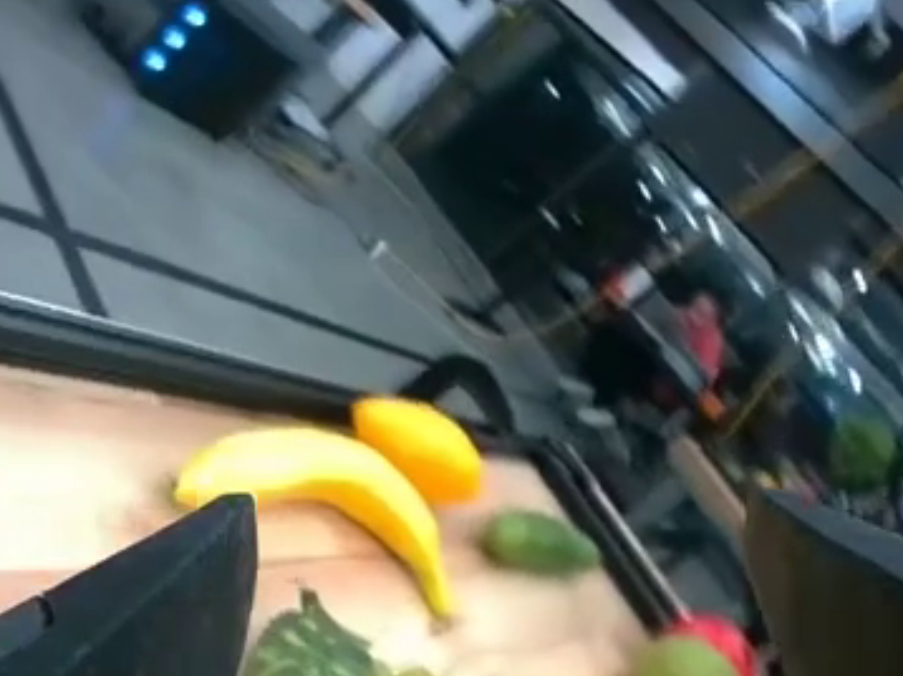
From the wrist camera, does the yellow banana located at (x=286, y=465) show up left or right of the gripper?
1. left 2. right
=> 1
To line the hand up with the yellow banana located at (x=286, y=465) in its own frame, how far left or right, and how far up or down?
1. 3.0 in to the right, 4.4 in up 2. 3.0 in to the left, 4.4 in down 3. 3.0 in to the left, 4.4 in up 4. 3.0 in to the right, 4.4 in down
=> 2
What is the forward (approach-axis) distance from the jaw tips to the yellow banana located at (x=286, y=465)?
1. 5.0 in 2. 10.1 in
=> 2
